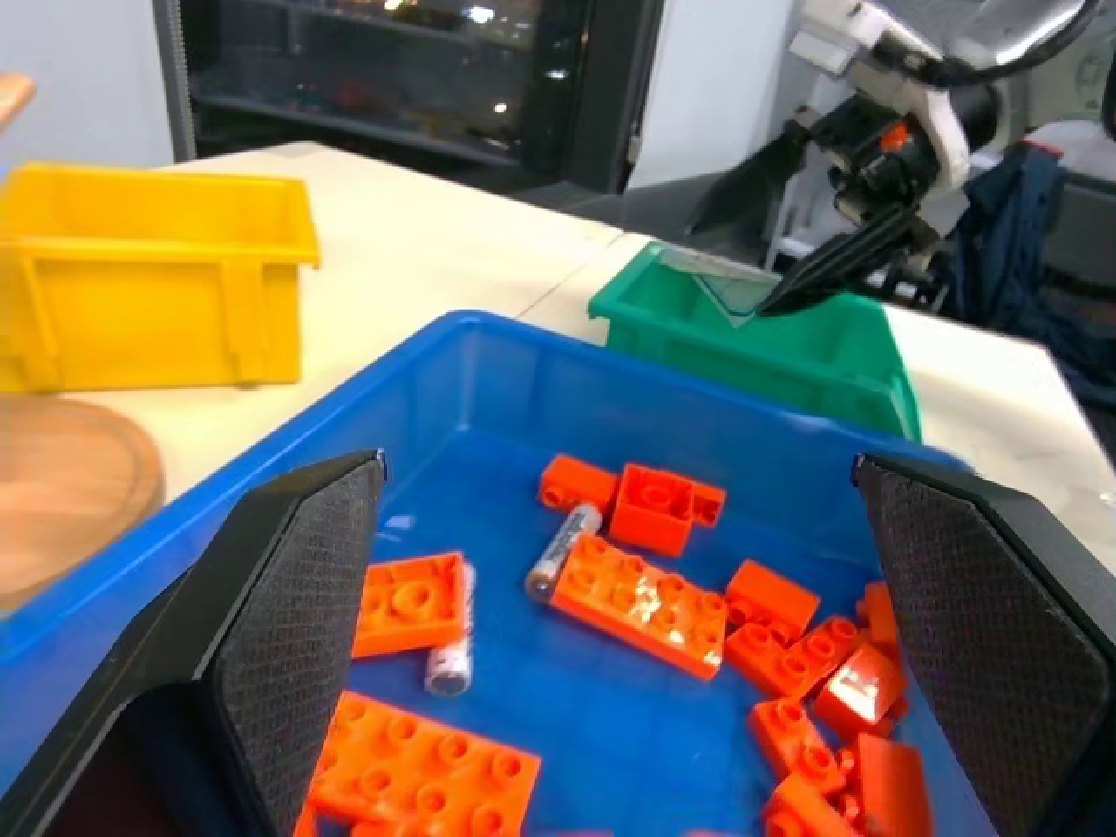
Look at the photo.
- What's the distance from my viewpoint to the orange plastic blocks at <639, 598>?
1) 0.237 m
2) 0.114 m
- 1
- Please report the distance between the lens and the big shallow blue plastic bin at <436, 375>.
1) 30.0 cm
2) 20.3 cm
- 1
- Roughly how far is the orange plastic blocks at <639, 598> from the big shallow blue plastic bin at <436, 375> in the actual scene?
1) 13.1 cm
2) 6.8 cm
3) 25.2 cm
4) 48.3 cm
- 1
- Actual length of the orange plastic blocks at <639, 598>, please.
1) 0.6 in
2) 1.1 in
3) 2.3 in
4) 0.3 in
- 3
